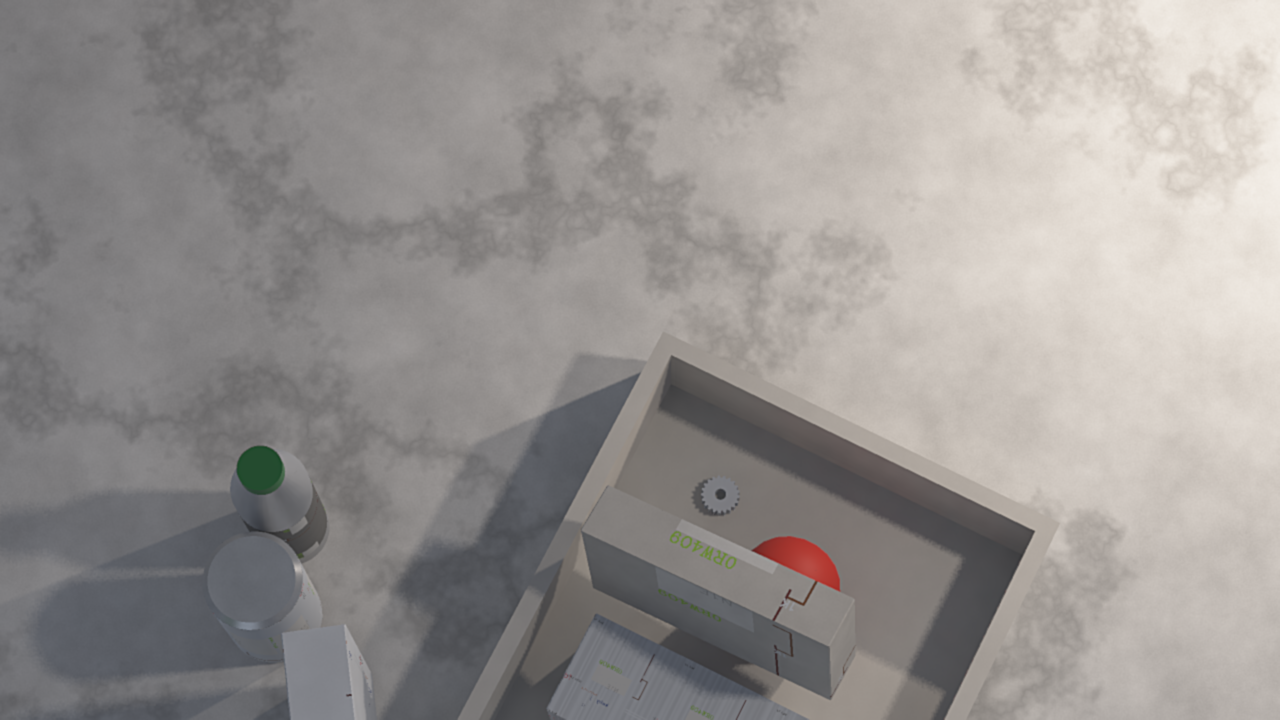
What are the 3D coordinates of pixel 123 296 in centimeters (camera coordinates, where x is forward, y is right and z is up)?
(207.1, -37.2, 4.6)

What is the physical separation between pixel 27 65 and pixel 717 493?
0.60m

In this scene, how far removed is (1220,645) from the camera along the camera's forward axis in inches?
78.38

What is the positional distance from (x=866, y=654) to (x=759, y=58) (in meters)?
0.45

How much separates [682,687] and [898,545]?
20.4cm

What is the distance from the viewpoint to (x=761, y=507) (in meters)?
2.02

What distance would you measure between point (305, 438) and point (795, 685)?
1.271 ft

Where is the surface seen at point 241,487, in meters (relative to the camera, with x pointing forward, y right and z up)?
(1.882, -0.261, -0.083)

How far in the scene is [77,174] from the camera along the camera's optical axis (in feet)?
6.88

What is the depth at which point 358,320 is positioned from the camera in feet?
6.77

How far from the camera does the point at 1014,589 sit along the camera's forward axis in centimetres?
192.7

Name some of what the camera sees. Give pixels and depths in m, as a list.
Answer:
- bottle (279, 500): 1.882 m
- box (720, 592): 1.840 m

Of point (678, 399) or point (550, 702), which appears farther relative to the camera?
point (678, 399)

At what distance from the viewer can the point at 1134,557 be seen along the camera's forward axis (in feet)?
6.59

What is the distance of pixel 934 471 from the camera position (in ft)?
6.40

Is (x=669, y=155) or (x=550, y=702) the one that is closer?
(x=550, y=702)

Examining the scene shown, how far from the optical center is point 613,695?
190.6 cm
